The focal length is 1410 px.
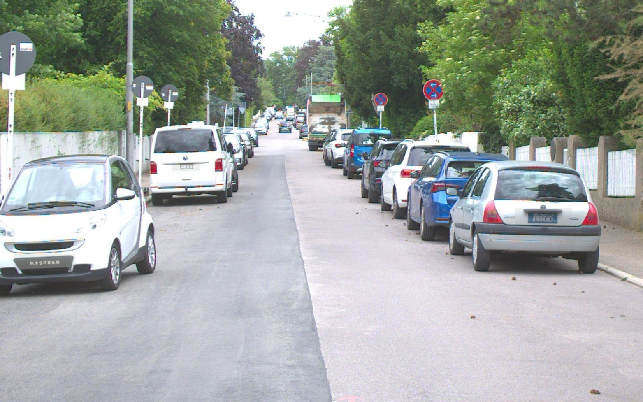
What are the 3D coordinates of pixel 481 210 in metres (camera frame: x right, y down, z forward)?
(2.12, 0.12, 18.58)

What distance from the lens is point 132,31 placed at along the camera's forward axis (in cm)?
5306

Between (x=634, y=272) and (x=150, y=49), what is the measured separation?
36771 mm

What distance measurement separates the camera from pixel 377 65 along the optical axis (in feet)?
246

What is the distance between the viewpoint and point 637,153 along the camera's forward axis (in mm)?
25452

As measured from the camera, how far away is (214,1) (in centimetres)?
5392

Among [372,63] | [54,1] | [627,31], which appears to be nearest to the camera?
[627,31]

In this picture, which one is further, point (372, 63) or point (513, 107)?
point (372, 63)

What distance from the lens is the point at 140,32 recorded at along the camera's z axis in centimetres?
5238

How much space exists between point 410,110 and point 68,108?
4324 centimetres

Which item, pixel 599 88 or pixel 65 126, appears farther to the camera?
pixel 65 126

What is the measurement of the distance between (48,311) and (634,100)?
36.7ft

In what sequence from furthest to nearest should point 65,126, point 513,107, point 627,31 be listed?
point 513,107, point 65,126, point 627,31

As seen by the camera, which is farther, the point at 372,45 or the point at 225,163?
the point at 372,45

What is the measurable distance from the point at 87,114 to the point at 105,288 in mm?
21689

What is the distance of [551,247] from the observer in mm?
17563

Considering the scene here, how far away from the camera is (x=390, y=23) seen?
77.8 metres

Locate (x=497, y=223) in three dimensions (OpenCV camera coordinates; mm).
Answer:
(2214, 276, 17741)

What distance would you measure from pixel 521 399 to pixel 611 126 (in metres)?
19.3

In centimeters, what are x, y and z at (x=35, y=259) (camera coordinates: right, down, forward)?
(-323, 65, 1596)

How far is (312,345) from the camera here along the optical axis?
36.7 ft

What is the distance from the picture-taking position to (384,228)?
2606 centimetres

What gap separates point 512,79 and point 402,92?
39597mm
